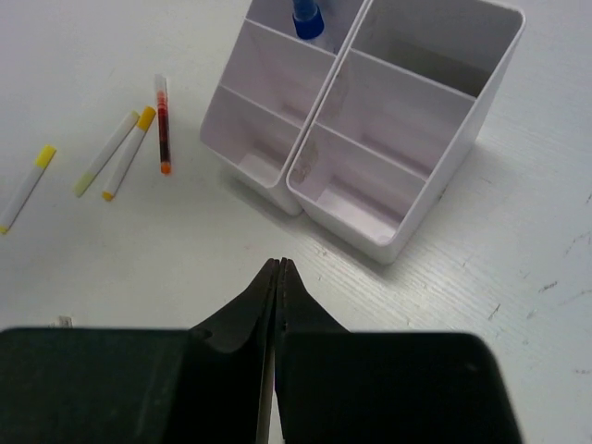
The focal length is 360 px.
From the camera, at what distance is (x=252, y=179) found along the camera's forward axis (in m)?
0.296

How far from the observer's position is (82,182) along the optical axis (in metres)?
0.430

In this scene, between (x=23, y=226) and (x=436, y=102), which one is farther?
(x=23, y=226)

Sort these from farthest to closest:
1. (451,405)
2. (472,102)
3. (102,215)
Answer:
(102,215) > (472,102) > (451,405)

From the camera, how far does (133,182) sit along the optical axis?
0.414 meters

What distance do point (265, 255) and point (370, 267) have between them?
0.098 meters

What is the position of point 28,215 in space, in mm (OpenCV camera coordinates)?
(-332, -15, 444)

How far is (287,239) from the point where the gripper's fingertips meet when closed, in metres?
0.192

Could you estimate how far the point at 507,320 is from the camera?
27.2 centimetres

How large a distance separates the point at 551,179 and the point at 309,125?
0.676ft

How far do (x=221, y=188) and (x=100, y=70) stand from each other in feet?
0.941

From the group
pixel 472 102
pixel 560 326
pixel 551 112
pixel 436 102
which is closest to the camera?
pixel 472 102

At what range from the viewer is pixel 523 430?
0.814ft

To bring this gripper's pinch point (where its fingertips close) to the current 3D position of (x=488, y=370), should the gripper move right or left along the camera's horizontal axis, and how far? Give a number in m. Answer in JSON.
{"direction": "right", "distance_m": 0.023}

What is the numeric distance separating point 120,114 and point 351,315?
37.9cm

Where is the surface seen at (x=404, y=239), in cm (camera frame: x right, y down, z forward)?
(8.4, 0.9, 28.2)

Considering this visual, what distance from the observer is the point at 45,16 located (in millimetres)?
577

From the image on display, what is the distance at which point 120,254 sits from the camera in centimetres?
38.7

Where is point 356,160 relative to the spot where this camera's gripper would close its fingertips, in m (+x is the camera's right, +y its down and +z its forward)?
(0.052, -0.067, 0.124)

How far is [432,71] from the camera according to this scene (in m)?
0.278

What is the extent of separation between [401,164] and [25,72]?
0.577 m

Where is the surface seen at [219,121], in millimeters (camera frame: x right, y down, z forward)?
(-69, -95, 324)

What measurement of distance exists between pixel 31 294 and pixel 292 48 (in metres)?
0.384

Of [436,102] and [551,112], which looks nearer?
[436,102]

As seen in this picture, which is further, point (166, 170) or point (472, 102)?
point (166, 170)

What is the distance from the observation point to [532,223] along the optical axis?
0.947 feet

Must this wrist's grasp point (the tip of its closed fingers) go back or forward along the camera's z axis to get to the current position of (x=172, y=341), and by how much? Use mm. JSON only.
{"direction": "back", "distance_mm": 116}
